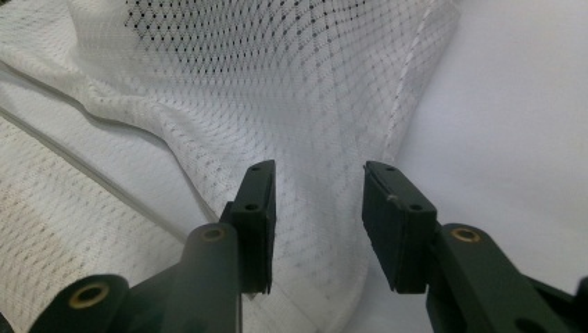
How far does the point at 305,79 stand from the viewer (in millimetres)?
145

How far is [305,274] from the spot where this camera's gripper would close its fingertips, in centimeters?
3.3

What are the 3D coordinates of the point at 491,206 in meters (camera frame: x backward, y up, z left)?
(-0.142, -0.019, -0.095)

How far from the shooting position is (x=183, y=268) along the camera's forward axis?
0.192ft

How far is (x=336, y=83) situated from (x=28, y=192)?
0.179 meters

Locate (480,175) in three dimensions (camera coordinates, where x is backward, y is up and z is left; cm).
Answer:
(-15.1, -0.4, -9.4)

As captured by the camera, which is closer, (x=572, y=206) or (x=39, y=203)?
(x=572, y=206)

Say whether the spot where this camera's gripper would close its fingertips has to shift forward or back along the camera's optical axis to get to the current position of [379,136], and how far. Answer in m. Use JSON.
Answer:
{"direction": "forward", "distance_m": 0.026}

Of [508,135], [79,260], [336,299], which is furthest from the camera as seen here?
[508,135]

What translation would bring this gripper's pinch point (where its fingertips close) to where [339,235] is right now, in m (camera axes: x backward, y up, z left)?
(-0.010, -0.020, -0.010)

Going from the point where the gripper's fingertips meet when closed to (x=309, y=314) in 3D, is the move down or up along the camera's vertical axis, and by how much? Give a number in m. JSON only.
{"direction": "down", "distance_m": 0.044}

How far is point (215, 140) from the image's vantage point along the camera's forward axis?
0.171 metres

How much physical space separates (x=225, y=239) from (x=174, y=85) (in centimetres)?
15.9

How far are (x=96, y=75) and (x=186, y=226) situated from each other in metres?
0.146

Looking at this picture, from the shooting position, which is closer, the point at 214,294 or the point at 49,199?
the point at 214,294

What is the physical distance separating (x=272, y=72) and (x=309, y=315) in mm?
113

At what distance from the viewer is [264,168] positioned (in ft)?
0.311

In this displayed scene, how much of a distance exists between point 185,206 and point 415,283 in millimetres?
121

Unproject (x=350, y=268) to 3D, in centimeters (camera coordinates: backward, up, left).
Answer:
(-11.4, -3.8, -2.2)

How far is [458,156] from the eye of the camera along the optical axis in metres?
0.158

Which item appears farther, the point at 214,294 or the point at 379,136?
the point at 379,136

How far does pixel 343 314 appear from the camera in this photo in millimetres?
104

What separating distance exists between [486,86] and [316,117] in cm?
11.3

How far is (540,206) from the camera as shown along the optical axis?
13.9 cm

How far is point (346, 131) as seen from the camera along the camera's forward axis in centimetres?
13.4

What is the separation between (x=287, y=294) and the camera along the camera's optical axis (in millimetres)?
109

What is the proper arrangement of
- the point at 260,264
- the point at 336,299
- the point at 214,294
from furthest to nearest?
the point at 336,299 → the point at 260,264 → the point at 214,294
